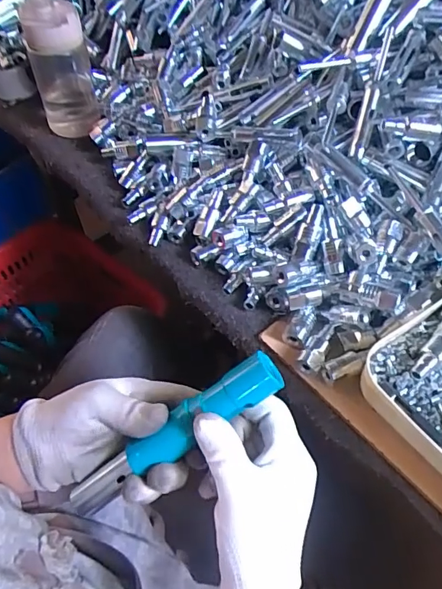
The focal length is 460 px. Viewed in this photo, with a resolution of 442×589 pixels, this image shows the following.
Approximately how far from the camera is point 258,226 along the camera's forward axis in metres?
0.472

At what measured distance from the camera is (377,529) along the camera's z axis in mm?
745

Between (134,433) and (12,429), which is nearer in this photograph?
(134,433)

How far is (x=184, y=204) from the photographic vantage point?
50.4cm

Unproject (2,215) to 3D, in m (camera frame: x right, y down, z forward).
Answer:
(-0.484, -0.174, 1.023)

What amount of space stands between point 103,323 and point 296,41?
414 millimetres

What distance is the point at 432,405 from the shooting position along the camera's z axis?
0.359 m

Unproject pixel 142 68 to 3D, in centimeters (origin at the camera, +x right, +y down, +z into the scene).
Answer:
(-11.2, -32.1, 65.3)

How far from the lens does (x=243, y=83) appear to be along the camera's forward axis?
538 millimetres

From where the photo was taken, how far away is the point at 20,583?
10.07 inches

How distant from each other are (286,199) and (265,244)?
0.050 m

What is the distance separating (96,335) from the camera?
60.4 centimetres

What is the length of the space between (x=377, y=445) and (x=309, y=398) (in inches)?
2.63

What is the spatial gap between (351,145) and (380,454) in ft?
0.961

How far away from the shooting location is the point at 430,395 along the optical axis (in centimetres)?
36.6

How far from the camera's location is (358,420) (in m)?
0.392

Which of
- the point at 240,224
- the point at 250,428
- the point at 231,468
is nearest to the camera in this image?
the point at 231,468

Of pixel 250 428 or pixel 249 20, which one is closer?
pixel 250 428

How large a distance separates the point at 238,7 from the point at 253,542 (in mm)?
640

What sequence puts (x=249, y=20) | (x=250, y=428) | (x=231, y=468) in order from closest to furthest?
(x=231, y=468) → (x=250, y=428) → (x=249, y=20)

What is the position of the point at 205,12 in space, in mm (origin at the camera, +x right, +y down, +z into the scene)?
(-21, -395, 645)

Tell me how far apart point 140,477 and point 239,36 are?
53.9cm

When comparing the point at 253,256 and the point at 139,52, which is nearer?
the point at 253,256
